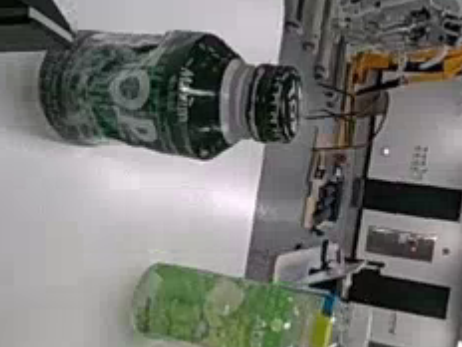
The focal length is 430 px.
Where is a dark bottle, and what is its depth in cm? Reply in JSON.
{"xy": [160, 92], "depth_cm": 19.5}
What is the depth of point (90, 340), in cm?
29.7
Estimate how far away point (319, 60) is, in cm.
429.4
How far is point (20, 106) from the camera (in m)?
0.218
